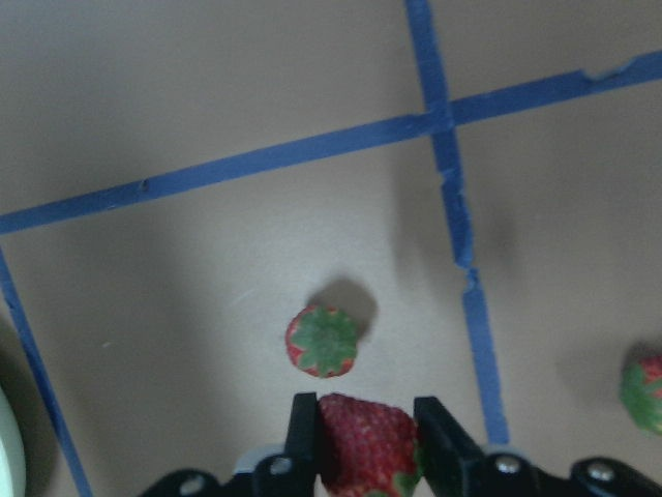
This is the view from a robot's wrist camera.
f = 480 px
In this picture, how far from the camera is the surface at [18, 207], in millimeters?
~243 mm
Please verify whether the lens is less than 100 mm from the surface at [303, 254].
no
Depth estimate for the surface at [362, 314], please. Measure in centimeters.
~22 cm
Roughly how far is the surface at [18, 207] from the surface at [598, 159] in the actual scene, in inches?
~11 in
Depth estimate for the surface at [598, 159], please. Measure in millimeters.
~182 mm
